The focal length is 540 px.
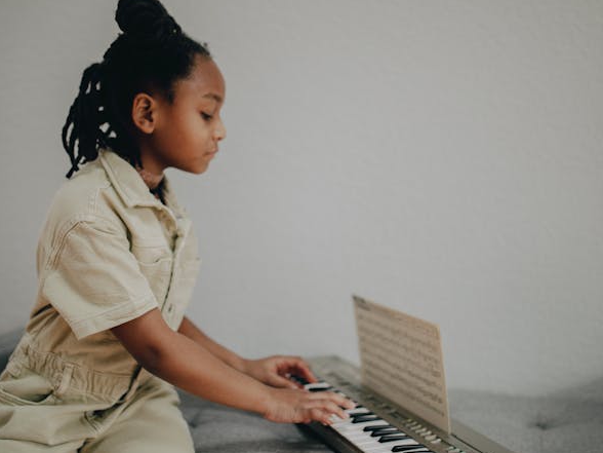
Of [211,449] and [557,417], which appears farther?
[557,417]

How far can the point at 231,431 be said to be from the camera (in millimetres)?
1199

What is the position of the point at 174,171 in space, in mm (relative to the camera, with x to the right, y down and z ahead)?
(-383, -168, 1614)

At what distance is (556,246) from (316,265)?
670 mm

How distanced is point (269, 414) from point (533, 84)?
41.9 inches

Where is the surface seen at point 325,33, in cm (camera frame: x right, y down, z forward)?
(7, -56, 155)

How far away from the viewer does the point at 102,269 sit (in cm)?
95

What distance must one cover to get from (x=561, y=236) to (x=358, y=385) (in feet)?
2.19

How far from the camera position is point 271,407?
1.05 m

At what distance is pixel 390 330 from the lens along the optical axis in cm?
116

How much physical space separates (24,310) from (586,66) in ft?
5.80

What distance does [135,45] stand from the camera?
1085mm

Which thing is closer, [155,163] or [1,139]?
[155,163]

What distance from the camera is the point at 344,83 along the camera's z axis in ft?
5.11

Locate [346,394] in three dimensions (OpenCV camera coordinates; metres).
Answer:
(0.10, 0.39, 1.26)

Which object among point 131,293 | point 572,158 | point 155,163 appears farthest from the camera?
point 572,158

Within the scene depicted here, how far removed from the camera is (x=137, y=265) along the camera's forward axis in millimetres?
1007

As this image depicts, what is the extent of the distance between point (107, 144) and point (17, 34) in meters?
0.73

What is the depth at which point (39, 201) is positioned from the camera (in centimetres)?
165

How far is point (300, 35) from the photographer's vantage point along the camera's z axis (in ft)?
5.12

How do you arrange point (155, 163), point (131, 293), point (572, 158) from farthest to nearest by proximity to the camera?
point (572, 158) > point (155, 163) > point (131, 293)

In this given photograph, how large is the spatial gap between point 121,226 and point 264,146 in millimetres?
663

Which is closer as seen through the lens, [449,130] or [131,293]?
[131,293]
